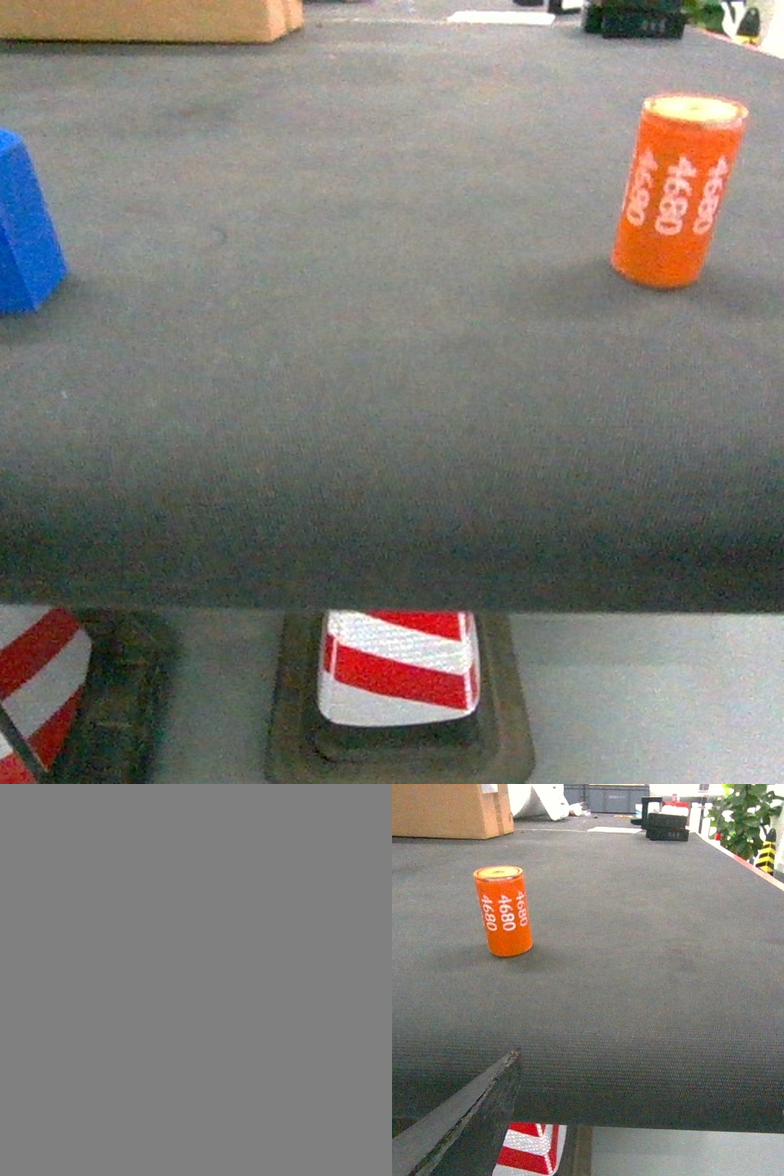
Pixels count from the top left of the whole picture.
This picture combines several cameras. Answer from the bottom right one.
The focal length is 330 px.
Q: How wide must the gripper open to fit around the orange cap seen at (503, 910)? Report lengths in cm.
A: 4.4 centimetres
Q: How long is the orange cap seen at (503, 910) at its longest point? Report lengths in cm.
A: 9.1 centimetres
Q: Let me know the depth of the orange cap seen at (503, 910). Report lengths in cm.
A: 31.6 centimetres
